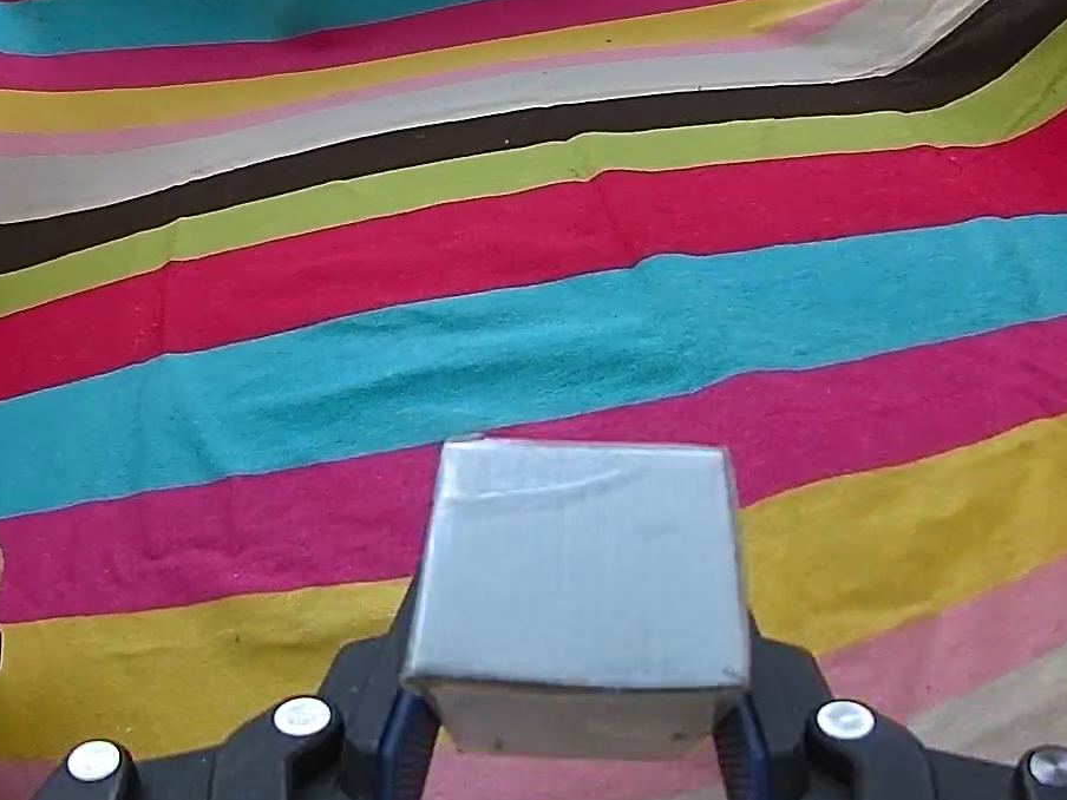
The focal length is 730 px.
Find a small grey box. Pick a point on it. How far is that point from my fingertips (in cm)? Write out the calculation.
Where the fingertips would meet: pixel (585, 588), depth ≈ 12.9 cm
Small grey box: pixel (576, 623), depth ≈ 7.8 cm
Forward = object depth - fingertip depth = 7.8 - 12.9 = -5.1 cm
Right of the fingertips ≈ -0.1 cm
Down from the fingertips ≈ -1.0 cm
Total distance = sqrt(forward^2 + right^2 + down^2) = sqrt((-5.1)^2 + (-0.1)^2 + (-1.0)^2) = 5.2 cm
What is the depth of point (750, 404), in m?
0.207
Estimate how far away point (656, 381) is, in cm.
21.6
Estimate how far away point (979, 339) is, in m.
0.224
